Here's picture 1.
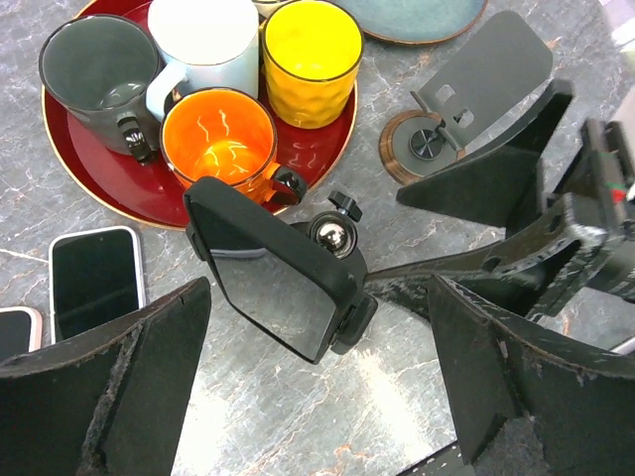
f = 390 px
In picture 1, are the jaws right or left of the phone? Right
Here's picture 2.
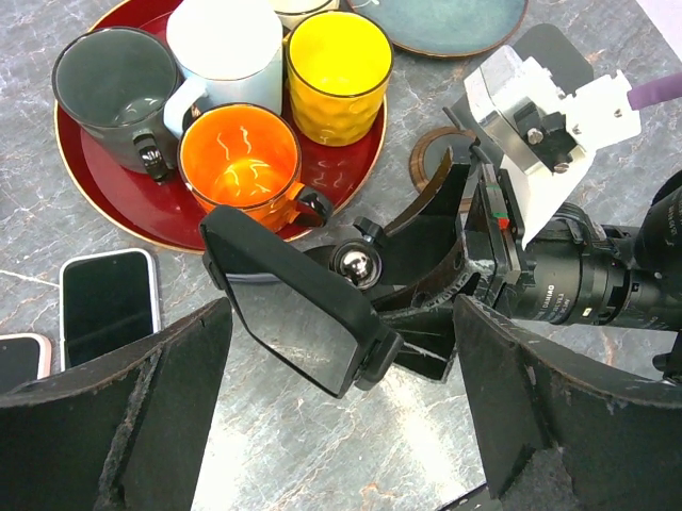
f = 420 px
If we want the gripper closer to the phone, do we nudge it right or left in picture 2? Left
